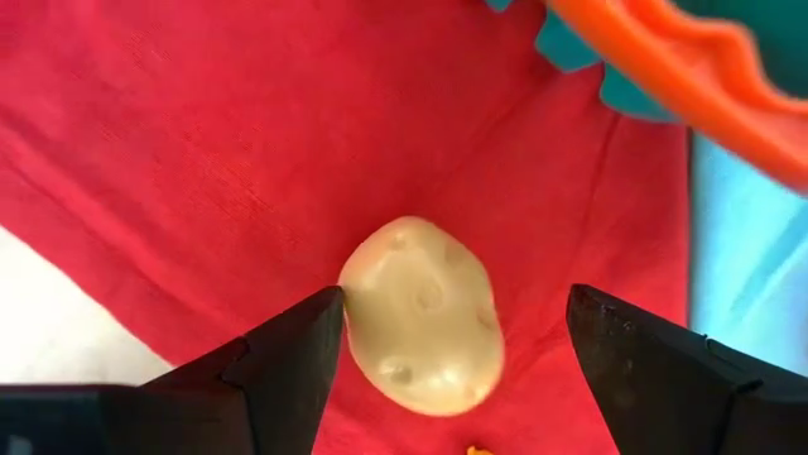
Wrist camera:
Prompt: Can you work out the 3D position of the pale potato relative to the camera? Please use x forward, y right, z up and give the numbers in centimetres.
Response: (10.5, 0.4, -2.1)

